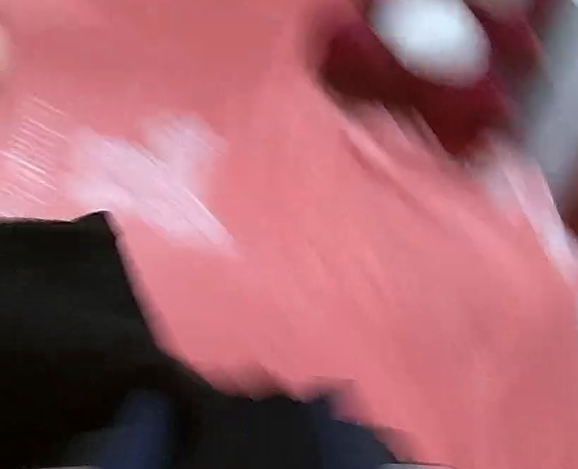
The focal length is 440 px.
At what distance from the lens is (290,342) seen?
0.47 metres

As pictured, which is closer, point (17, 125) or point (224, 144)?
point (17, 125)

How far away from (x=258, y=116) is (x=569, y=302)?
0.58 metres

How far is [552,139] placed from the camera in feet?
2.41

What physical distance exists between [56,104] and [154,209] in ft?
0.86

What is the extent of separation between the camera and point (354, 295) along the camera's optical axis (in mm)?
599

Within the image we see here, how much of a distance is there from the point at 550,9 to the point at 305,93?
0.54 m

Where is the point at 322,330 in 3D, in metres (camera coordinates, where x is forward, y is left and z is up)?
(0.529, -0.043, -0.117)

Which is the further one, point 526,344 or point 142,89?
point 142,89

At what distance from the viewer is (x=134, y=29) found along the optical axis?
65.9 cm

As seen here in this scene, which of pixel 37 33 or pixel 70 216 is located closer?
pixel 70 216

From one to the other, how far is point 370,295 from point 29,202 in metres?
0.48

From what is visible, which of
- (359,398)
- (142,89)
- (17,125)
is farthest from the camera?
(142,89)

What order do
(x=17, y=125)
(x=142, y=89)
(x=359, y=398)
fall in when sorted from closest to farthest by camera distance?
1. (x=359, y=398)
2. (x=17, y=125)
3. (x=142, y=89)

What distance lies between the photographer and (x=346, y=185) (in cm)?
73.2

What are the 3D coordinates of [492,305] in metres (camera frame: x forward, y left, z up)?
(0.524, -0.268, -0.086)

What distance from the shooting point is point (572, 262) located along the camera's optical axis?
1.843ft

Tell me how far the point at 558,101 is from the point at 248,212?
0.67m

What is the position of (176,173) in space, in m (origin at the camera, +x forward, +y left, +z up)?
(0.654, 0.171, 0.096)

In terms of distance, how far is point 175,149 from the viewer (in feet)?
2.20

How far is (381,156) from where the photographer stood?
0.75 meters

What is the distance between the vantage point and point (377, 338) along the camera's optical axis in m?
0.55

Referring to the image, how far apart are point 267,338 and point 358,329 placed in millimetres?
149
